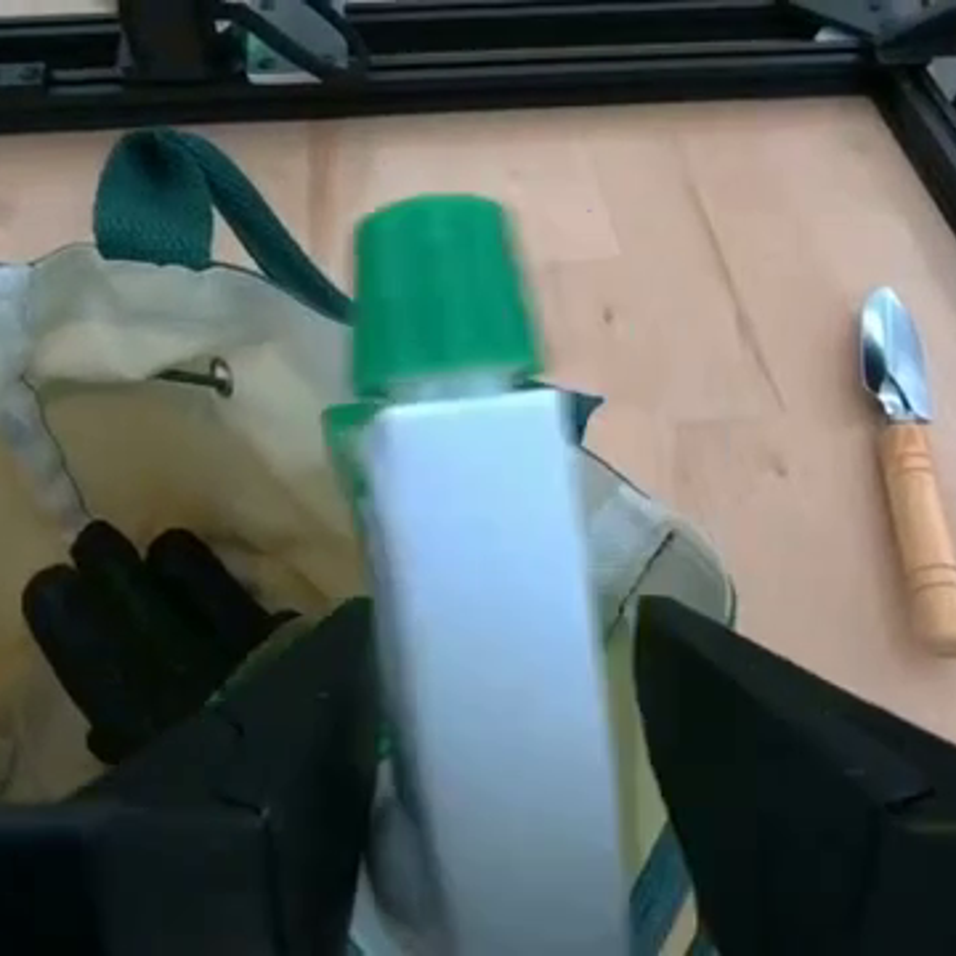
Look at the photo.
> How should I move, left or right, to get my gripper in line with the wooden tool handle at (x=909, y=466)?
right
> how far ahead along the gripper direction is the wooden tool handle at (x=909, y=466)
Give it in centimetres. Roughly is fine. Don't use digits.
twenty centimetres
